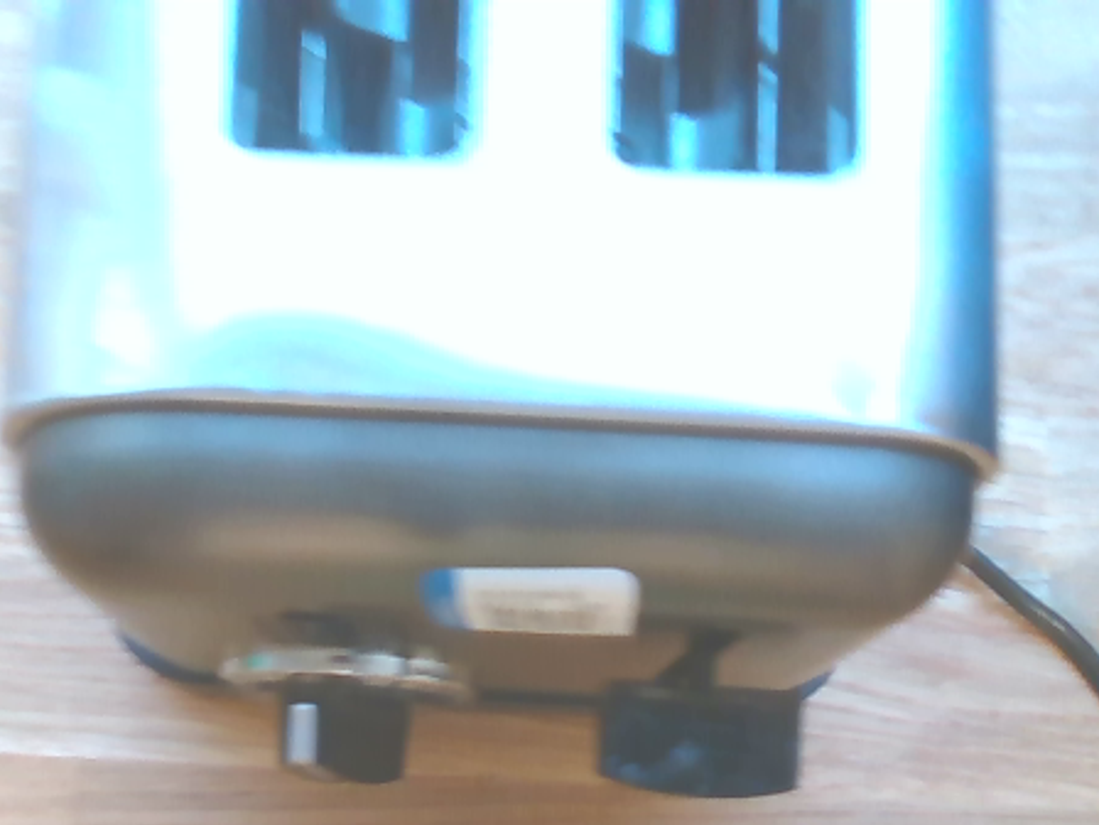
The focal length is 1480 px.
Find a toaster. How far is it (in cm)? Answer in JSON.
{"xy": [486, 354], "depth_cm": 21.3}
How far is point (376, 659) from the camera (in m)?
0.287
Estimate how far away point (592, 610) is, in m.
0.226
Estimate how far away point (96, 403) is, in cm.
21.9
